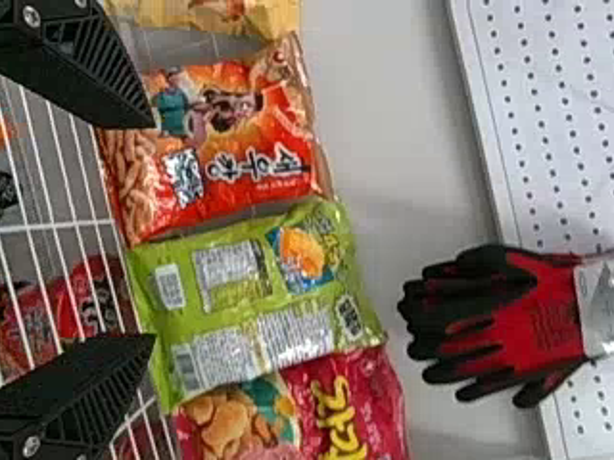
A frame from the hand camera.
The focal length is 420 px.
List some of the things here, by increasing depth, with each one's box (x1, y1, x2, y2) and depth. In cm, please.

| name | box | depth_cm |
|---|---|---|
| red black work glove | [399, 245, 585, 408] | 34.3 |
| green snack bag | [129, 199, 386, 412] | 38.0 |
| red snack bag | [98, 34, 332, 245] | 38.0 |
| red snack bag | [175, 347, 409, 460] | 41.7 |

